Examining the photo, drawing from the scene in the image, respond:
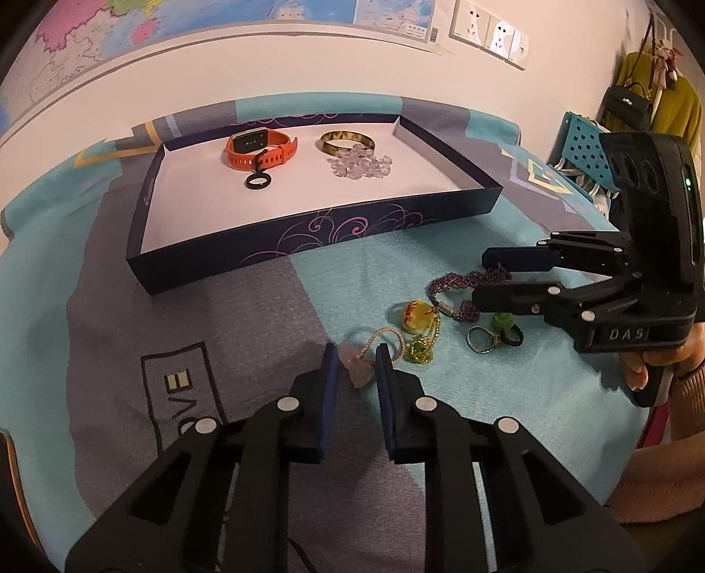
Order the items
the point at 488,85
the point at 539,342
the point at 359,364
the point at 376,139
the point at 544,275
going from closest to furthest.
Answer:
the point at 359,364
the point at 539,342
the point at 544,275
the point at 376,139
the point at 488,85

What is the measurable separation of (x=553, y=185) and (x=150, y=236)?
544mm

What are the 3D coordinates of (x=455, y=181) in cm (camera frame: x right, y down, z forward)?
(11.0, -11.1, 26.4)

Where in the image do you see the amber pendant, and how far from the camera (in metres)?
[417, 315], 0.141 metres

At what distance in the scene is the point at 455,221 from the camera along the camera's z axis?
0.711 ft

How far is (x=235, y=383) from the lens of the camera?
0.369ft

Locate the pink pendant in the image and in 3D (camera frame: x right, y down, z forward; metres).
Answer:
[358, 369], at (0.002, 0.041, 0.127)

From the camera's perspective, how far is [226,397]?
107mm

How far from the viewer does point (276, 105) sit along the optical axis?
0.942 ft

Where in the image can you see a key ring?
(496, 333)

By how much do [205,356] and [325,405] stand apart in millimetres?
76

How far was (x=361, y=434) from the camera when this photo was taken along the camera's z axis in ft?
0.35

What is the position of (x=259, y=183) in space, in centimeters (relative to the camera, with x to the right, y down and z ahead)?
(-8.1, -8.7, 21.0)

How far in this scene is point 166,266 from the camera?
12.4 cm

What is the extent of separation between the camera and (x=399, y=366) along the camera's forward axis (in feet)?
0.43

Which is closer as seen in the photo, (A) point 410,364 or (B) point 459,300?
(A) point 410,364

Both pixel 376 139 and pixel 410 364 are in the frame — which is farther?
pixel 376 139

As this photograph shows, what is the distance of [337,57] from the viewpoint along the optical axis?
11.03 inches

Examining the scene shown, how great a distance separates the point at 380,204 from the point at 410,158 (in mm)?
157

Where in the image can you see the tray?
(307, 243)

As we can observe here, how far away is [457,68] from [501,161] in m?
0.20
